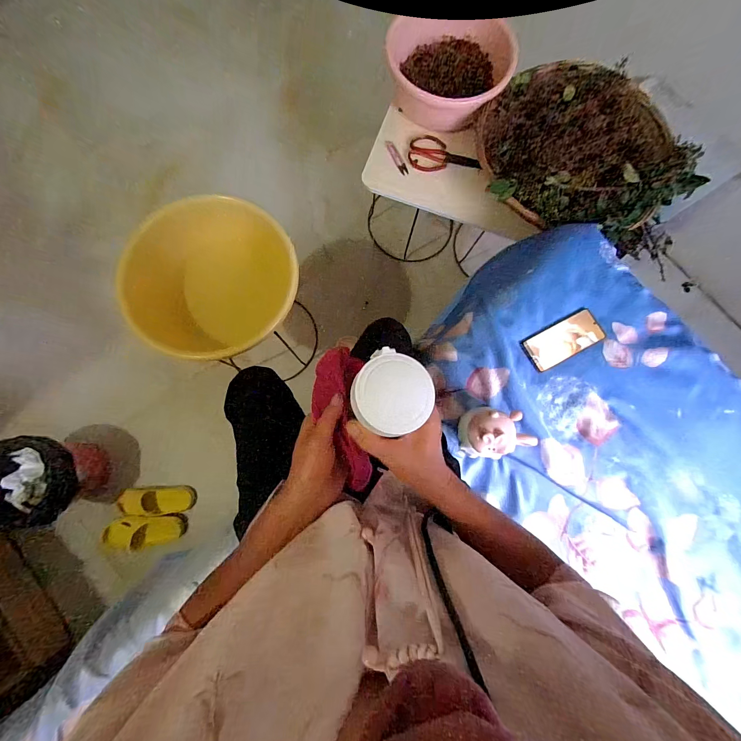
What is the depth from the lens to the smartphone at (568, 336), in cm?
67.3
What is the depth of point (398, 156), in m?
0.88
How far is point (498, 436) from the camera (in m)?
0.56
